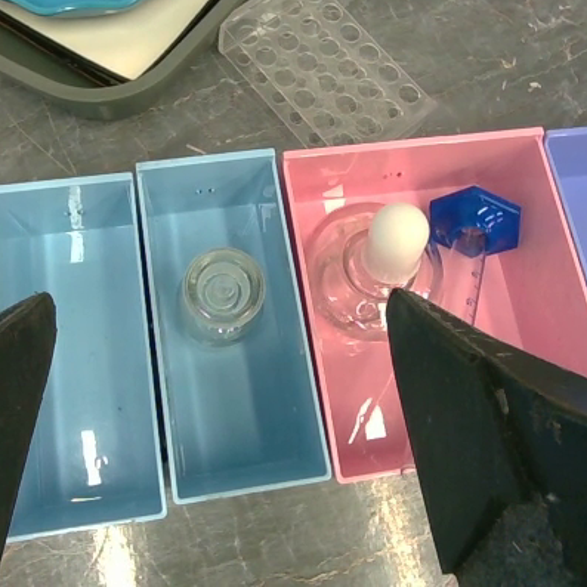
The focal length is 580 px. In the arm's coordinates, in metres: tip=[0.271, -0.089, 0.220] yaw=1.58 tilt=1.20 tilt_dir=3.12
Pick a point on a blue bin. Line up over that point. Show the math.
Blue bin: pixel (240, 401)
Where the gripper would land: (206, 376)
Offset right in the image ≈ 0.020 m
Offset up in the image ≈ -0.014 m
Image right, in the arm's axes = (cos(yaw), sin(yaw)) = (cos(1.58), sin(1.58)) = (-0.009, 1.000)
Image up, in the arm's axes = (-sin(yaw), cos(yaw)) = (-1.000, -0.009)
Move = offset right · image right + offset up · image up = 0.020 · (-0.009, 1.000) + (-0.014) · (-1.000, -0.009) = (0.014, 0.020) m
New position = tip + move = (0.271, -0.089) + (0.014, 0.020) = (0.285, -0.069) m
Distance to move = √(0.014² + 0.020²) = 0.024 m
Lined up already (within 0.02 m)? 0.024 ≥ 0.02, so no
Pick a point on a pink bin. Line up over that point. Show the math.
Pink bin: pixel (535, 306)
Where the gripper would land: (206, 376)
Offset right in the image ≈ 0.195 m
Offset up in the image ≈ 0.037 m
Image right, in the arm's axes = (cos(yaw), sin(yaw)) = (cos(1.58), sin(1.58)) = (-0.009, 1.000)
Image up, in the arm's axes = (-sin(yaw), cos(yaw)) = (-1.000, -0.009)
Move = offset right · image right + offset up · image up = 0.195 · (-0.009, 1.000) + 0.037 · (-1.000, -0.009) = (-0.039, 0.195) m
New position = tip + move = (0.271, -0.089) + (-0.039, 0.195) = (0.232, 0.106) m
Distance to move = √((-0.039)² + 0.195²) = 0.199 m
Lined up already (within 0.02 m)? 0.199 ≥ 0.02, so no
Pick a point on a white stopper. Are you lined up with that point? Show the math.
White stopper: pixel (398, 238)
Where the gripper would land: (206, 376)
Offset right in the image ≈ 0.084 m
Offset up in the image ≈ 0.051 m
Image right, in the arm's axes = (cos(yaw), sin(yaw)) = (cos(1.58), sin(1.58)) = (-0.009, 1.000)
Image up, in the arm's axes = (-sin(yaw), cos(yaw)) = (-1.000, -0.009)
Move = offset right · image right + offset up · image up = 0.084 · (-0.009, 1.000) + 0.051 · (-1.000, -0.009) = (-0.052, 0.084) m
New position = tip + move = (0.271, -0.089) + (-0.052, 0.084) = (0.219, -0.005) m
Distance to move = √((-0.052)² + 0.084²) = 0.099 m
Lined up (within 0.02 m)? 0.099 ≥ 0.02, so no
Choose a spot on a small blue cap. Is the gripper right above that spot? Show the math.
Small blue cap: pixel (470, 209)
Where the gripper would land: (206, 376)
Offset right in the image ≈ 0.154 m
Offset up in the image ≈ 0.091 m
Image right, in the arm's axes = (cos(yaw), sin(yaw)) = (cos(1.58), sin(1.58)) = (-0.009, 1.000)
Image up, in the arm's axes = (-sin(yaw), cos(yaw)) = (-1.000, -0.009)
Move = offset right · image right + offset up · image up = 0.154 · (-0.009, 1.000) + 0.091 · (-1.000, -0.009) = (-0.092, 0.153) m
New position = tip + move = (0.271, -0.089) + (-0.092, 0.153) = (0.179, 0.064) m
Distance to move = √((-0.092)² + 0.153²) = 0.179 m
Lined up (within 0.02 m)? 0.179 ≥ 0.02, so no
